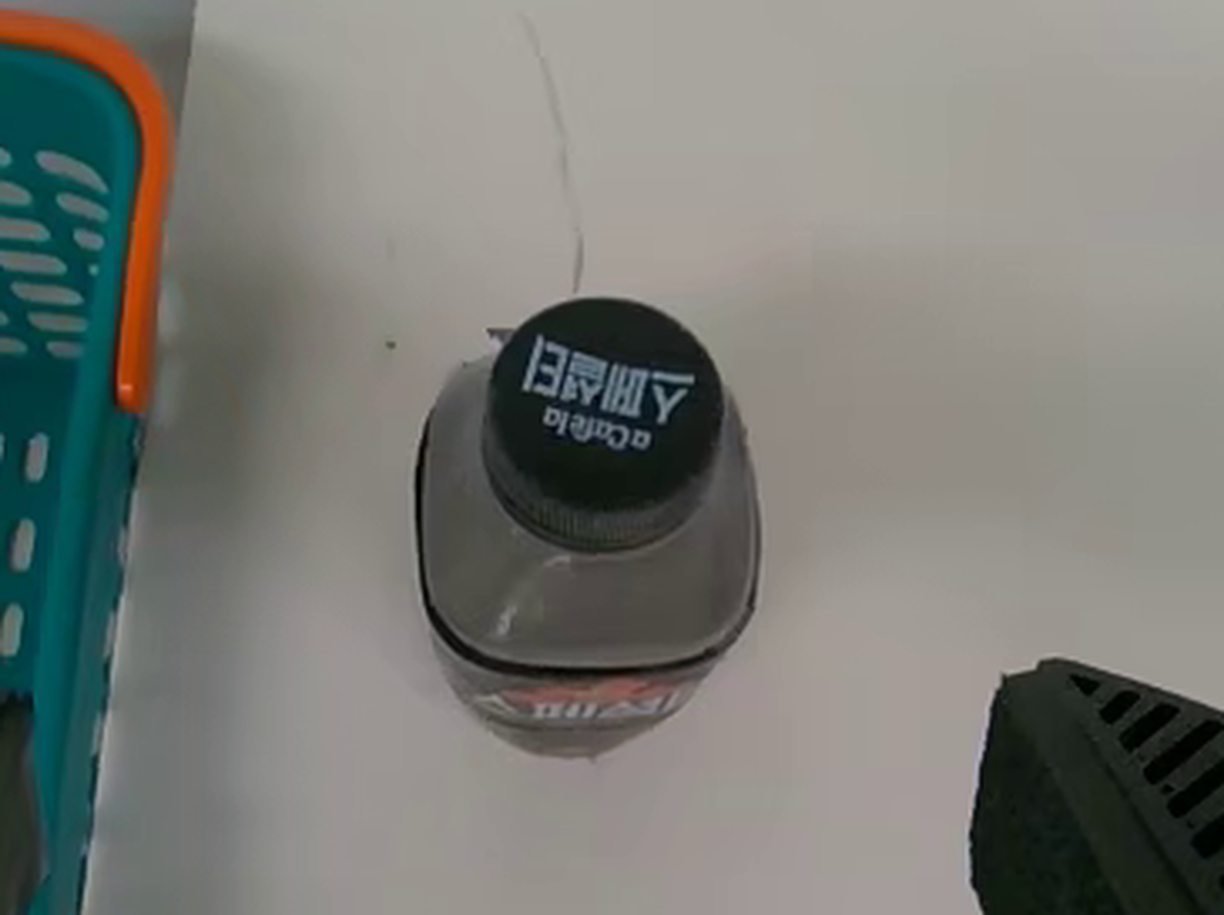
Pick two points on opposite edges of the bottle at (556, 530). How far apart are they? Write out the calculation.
Actual size ≈ 6.3 cm
Edge pixels: (416, 544), (757, 510)
Apparent size = sqrt((757 - 416)^2 + (544 - 510)^2) = 343 px
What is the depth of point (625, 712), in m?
0.28
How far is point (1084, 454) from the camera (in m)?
0.40
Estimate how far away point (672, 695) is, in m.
0.27
